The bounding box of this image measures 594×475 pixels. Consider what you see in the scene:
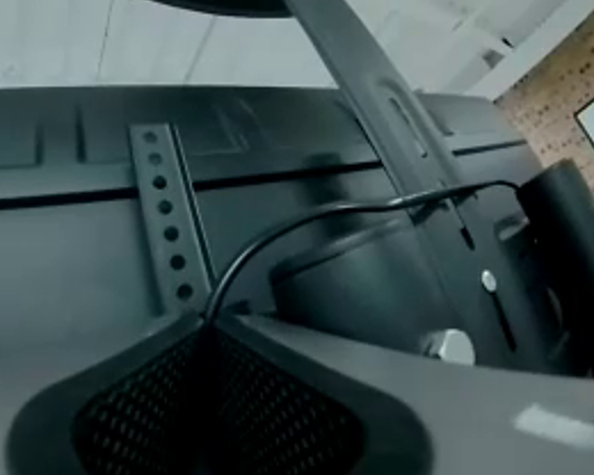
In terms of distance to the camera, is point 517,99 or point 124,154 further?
point 517,99

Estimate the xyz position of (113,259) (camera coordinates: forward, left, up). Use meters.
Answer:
(0.180, 0.103, -0.016)

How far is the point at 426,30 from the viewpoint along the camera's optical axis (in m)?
2.403

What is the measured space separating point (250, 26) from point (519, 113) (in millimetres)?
2815

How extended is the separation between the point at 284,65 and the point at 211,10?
2028 mm

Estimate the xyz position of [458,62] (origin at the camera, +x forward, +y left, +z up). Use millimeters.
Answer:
(3113, -1671, 1606)

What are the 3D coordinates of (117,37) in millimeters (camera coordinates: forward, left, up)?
(1352, 868, 983)

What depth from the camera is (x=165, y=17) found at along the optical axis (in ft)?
4.493

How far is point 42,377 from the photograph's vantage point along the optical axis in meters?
0.065

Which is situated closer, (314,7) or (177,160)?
(177,160)

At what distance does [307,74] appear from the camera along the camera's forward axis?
236.7 cm

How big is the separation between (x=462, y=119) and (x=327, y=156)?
0.318 metres

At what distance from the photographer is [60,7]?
1.044 m

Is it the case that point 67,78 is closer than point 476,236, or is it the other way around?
point 476,236

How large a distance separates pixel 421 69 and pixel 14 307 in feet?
11.376

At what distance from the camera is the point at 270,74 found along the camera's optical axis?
2.197 meters

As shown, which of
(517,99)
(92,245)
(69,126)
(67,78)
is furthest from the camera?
(517,99)

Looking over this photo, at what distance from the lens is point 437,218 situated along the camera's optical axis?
185 millimetres

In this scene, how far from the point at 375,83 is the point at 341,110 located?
0.159 m

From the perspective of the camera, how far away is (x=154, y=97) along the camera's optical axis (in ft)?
0.854

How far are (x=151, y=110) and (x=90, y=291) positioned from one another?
0.158 m

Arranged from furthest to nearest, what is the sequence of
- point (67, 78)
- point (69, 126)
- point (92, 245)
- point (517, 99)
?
1. point (517, 99)
2. point (67, 78)
3. point (69, 126)
4. point (92, 245)

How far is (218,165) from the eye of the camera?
0.800ft
